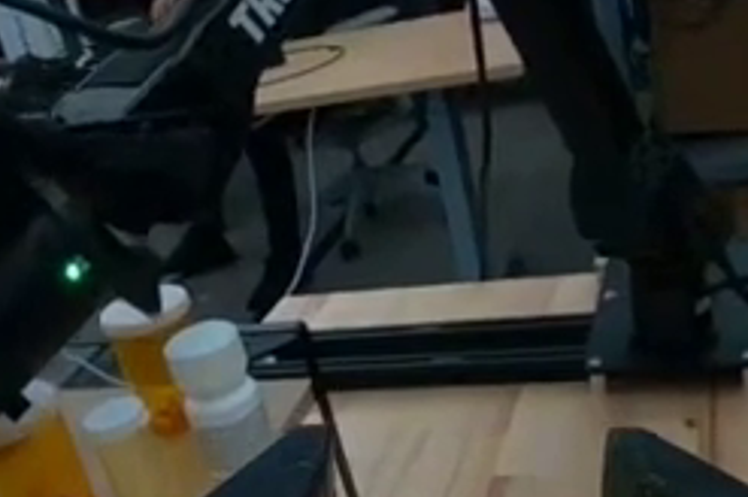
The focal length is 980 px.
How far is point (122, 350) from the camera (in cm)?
49.7
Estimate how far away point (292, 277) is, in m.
3.114
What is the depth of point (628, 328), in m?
0.756
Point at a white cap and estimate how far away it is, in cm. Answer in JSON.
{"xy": [204, 350], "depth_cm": 43.8}
